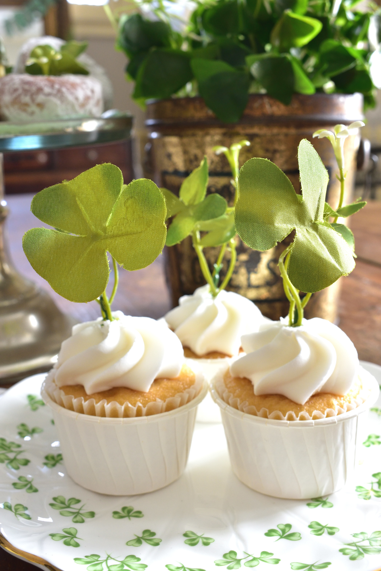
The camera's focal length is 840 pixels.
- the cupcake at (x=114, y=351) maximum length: 13.5 centimeters
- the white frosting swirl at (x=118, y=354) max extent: 5.4 centimeters
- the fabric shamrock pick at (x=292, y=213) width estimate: 5.1 centimeters
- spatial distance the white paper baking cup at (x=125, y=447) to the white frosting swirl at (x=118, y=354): 3.9 centimeters
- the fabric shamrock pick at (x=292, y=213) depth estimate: 29.7 centimeters
